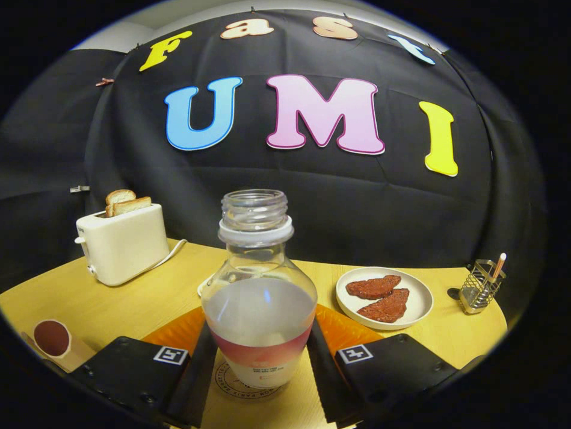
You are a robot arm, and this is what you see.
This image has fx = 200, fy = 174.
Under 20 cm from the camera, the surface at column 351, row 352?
Yes
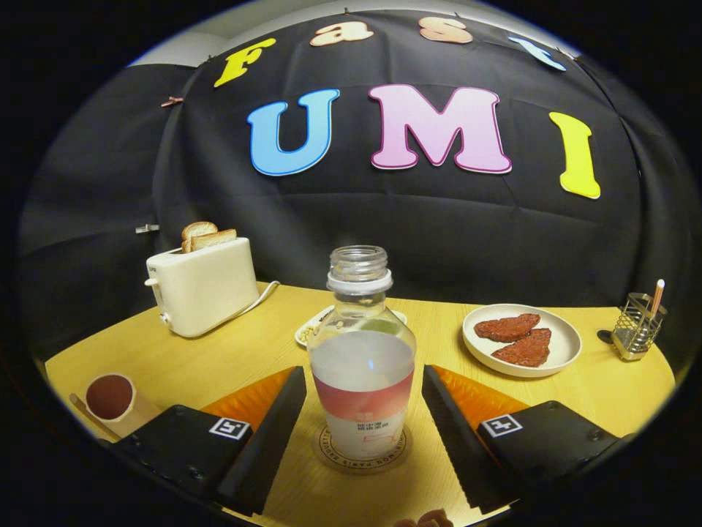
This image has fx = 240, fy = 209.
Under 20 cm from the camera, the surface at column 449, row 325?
No
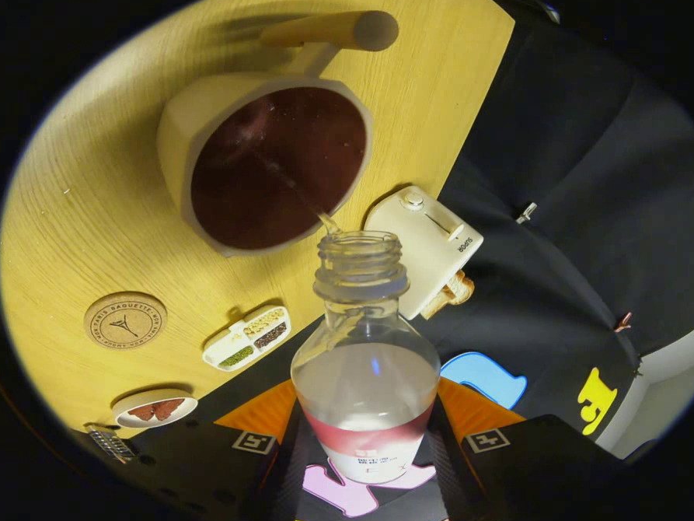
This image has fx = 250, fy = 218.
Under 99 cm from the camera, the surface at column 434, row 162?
Yes
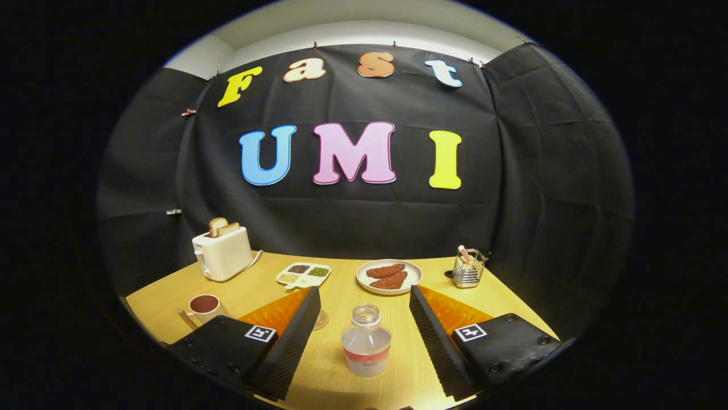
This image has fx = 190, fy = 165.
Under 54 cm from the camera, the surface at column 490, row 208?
No
